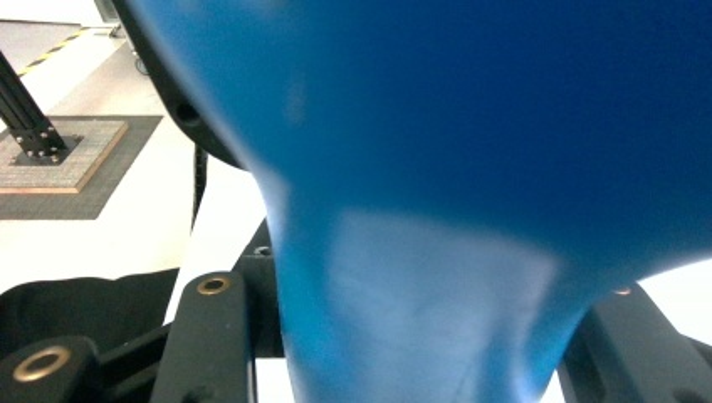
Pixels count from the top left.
Looking at the spot at (284, 269) and the spot at (46, 219), the one further back is the spot at (46, 219).
The spot at (162, 172) is at a depth of 129 cm.
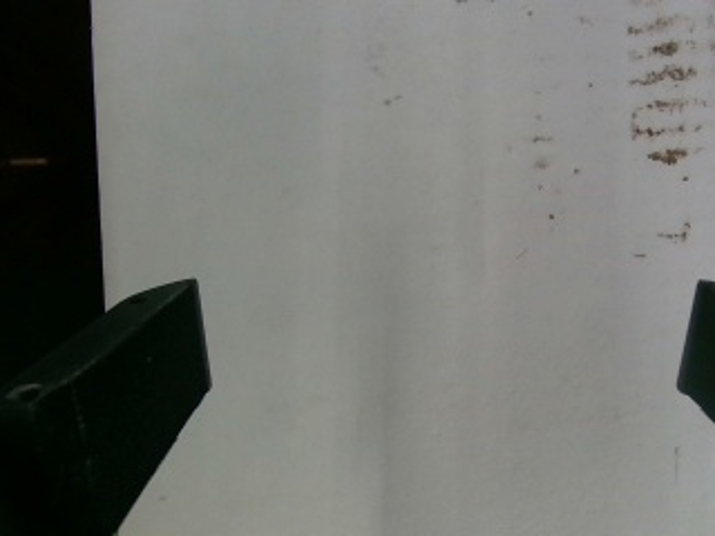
Looking at the spot at (23, 396) and the spot at (506, 206), the one further back is the spot at (506, 206).
The spot at (445, 351) is at a depth of 20 cm.
